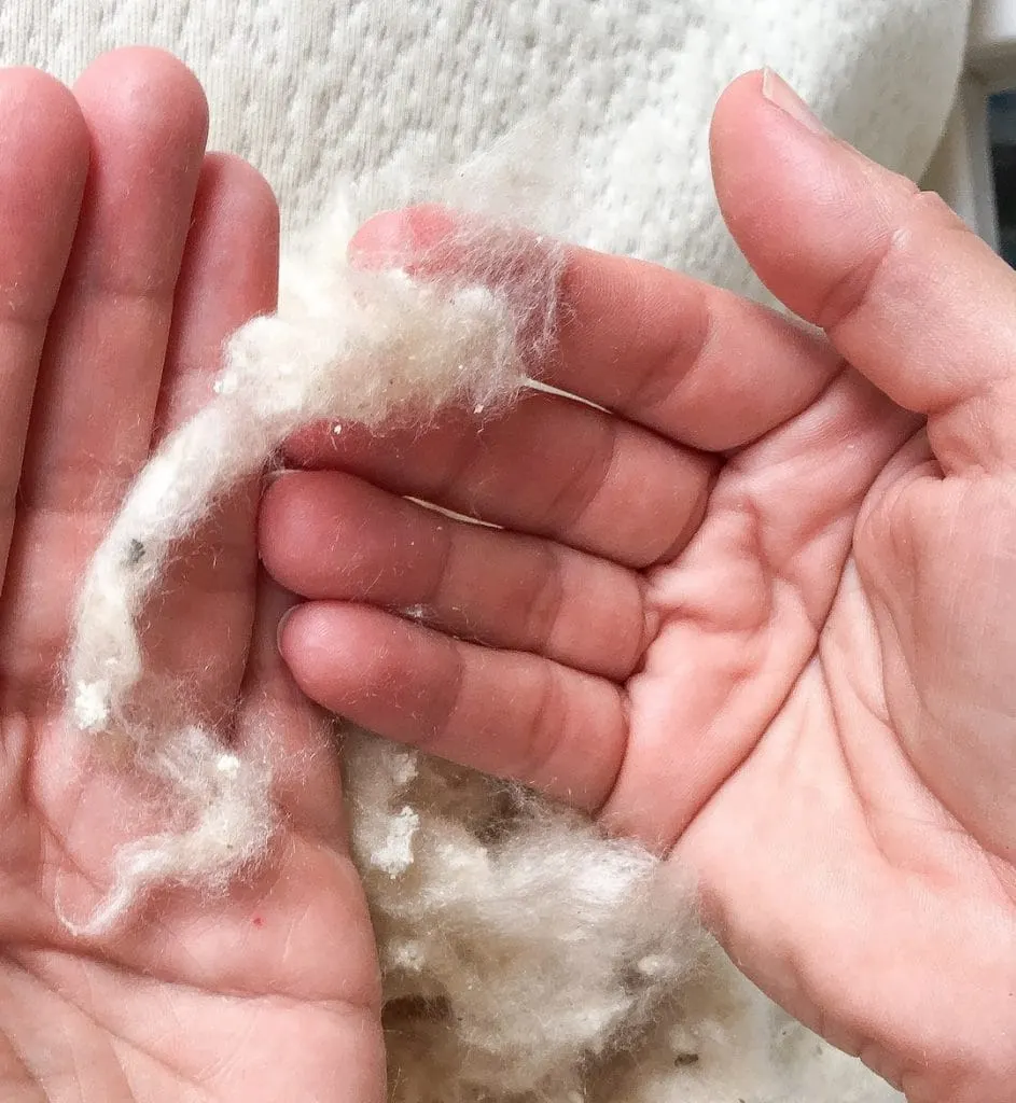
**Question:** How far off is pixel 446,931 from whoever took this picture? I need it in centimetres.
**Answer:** Pixel 446,931 sits about 25.9 centimetres away.

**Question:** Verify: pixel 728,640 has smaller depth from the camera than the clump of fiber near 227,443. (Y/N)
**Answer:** N

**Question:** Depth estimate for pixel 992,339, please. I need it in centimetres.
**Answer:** Its depth is about 22.6 centimetres.

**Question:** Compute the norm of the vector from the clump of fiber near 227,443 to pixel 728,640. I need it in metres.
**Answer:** 0.086 metres or so.

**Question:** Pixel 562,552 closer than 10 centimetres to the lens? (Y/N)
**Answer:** N

